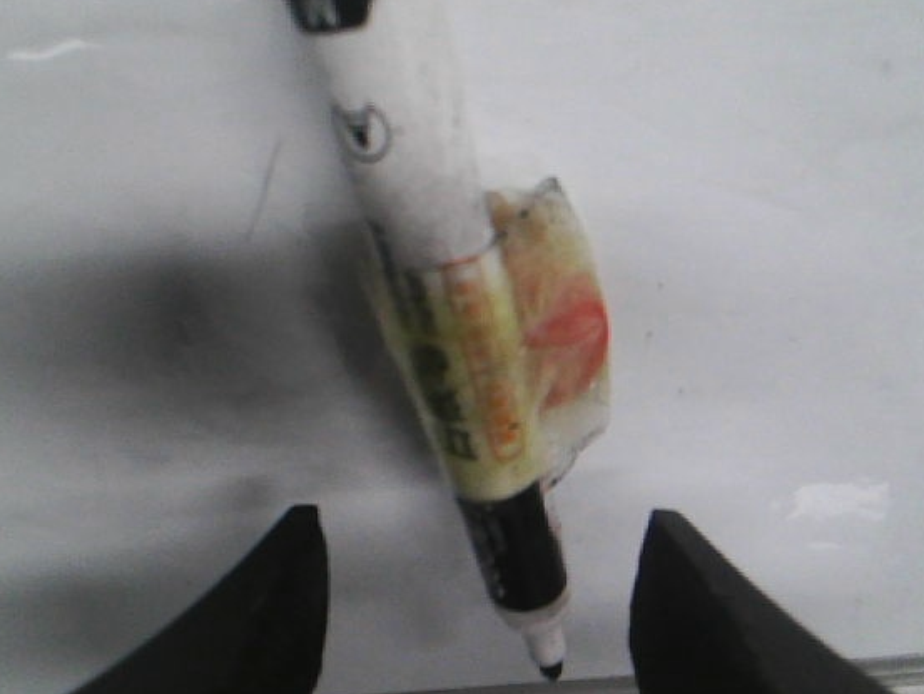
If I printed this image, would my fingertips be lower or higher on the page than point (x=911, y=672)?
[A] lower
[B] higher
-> [B] higher
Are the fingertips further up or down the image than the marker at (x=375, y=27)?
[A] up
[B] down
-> [B] down
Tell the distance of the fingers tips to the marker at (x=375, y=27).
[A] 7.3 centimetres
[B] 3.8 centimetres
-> [A] 7.3 centimetres
